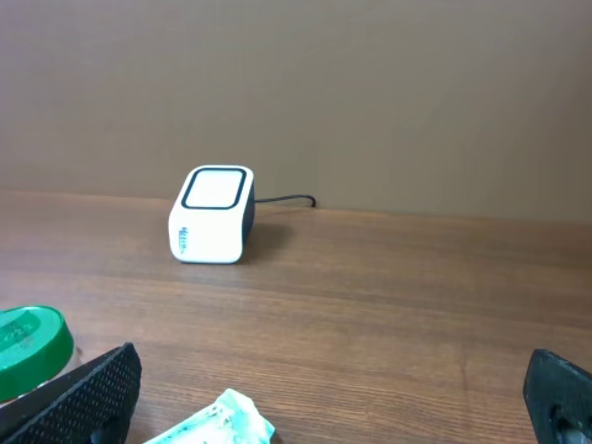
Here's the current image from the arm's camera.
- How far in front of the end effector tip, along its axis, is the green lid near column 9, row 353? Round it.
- 11 cm.
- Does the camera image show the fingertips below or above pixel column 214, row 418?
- Above.
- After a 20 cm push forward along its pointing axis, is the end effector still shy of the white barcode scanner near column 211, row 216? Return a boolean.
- True
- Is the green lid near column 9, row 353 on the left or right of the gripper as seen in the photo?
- Left.
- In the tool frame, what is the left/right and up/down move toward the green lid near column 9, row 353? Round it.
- Left 20 cm / down 10 cm.
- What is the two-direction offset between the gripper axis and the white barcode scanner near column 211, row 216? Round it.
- Left 15 cm / down 12 cm.
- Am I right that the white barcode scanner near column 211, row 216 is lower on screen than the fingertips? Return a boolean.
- False.
